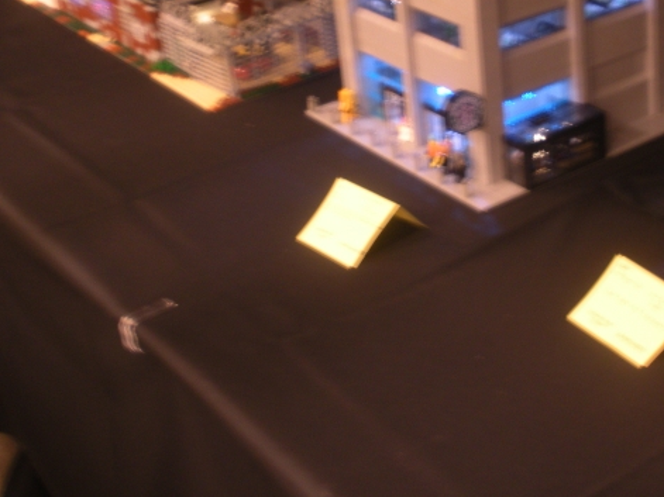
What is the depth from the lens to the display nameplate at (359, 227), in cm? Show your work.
Edge pixels: (335, 178), (423, 226)
True span parallel to the image plane: about 10.9 cm
Span in pixels = sqrt((423 - 335)^2 + (226 - 178)^2) = 100 px
Focal length: about 1340 px
Depth = focal length * true span / span in pixels = 1340 * 10.9 / 100 = 146.1 cm
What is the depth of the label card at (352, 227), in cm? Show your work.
Edge pixels: (335, 178), (423, 226)
True span parallel to the image plane: about 10.9 cm
Span in pixels = sqrt((423 - 335)^2 + (226 - 178)^2) = 100 px
Depth = focal length * true span / span in pixels = 1340 * 10.9 / 100 = 146.1 cm
